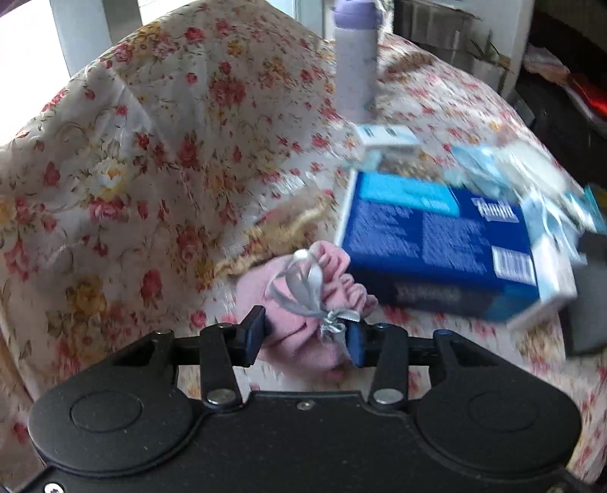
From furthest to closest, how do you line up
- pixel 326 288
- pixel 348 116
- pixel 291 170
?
pixel 348 116, pixel 291 170, pixel 326 288

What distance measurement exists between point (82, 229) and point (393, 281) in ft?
0.659

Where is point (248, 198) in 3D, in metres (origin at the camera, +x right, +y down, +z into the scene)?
(-0.058, -0.048, 0.282)

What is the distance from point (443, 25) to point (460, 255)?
2.857ft

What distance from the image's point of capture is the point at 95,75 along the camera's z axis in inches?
5.32

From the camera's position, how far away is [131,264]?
0.541ft

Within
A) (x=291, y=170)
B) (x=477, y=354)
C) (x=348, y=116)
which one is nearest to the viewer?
(x=477, y=354)

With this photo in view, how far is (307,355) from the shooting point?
115 millimetres

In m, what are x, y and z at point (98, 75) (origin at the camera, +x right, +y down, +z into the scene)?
(-0.152, -0.125, 0.137)

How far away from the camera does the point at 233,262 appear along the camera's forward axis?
0.216 meters

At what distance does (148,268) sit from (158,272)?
0.040 ft

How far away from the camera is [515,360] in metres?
0.169

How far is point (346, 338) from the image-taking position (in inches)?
4.46

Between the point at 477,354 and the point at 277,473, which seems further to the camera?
the point at 477,354

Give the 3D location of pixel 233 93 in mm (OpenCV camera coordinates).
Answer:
(-73, -156, 252)

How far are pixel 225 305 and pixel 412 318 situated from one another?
146mm

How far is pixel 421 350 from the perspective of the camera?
86 millimetres

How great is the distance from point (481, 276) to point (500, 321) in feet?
0.224

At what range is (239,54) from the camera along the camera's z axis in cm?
25.6

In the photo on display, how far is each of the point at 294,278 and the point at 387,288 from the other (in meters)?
0.087

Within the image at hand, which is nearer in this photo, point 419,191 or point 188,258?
point 419,191

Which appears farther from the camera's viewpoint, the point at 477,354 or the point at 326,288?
the point at 326,288

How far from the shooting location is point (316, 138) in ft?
1.137
